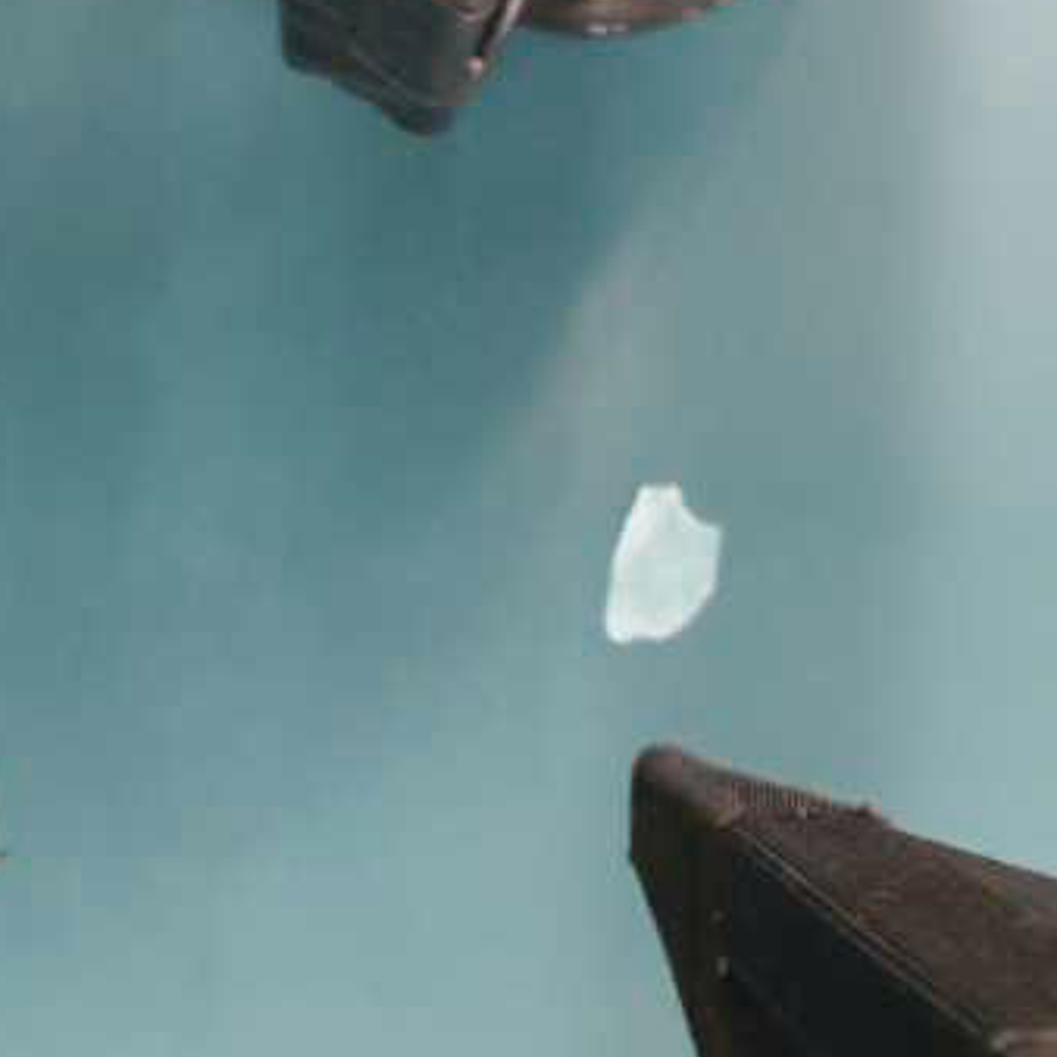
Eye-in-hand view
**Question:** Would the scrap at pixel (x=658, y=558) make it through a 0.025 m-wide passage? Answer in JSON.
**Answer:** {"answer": true}

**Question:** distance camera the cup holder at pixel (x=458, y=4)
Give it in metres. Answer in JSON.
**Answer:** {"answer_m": 0.172}

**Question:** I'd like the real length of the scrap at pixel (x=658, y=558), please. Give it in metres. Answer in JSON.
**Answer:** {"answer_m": 0.019}

